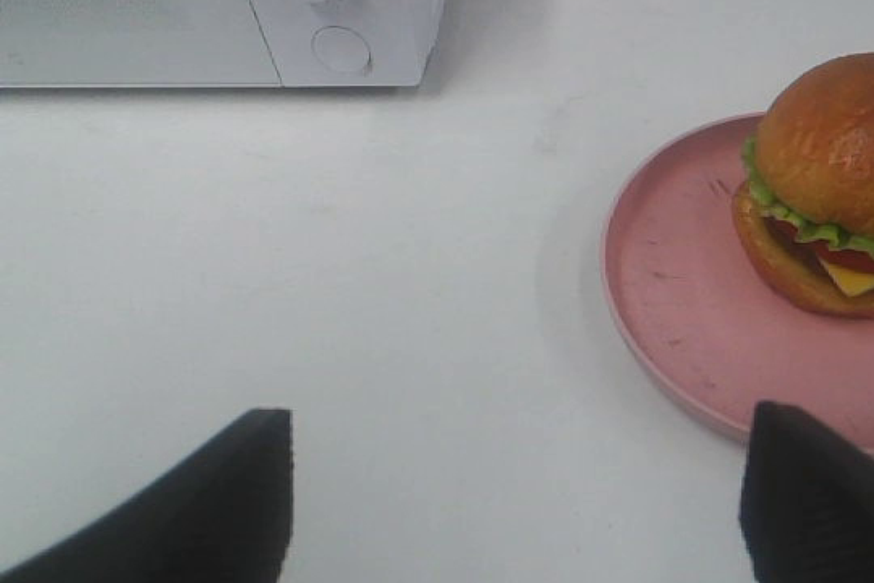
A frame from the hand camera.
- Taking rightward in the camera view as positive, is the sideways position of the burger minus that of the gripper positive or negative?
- Positive
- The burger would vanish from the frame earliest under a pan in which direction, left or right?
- Left
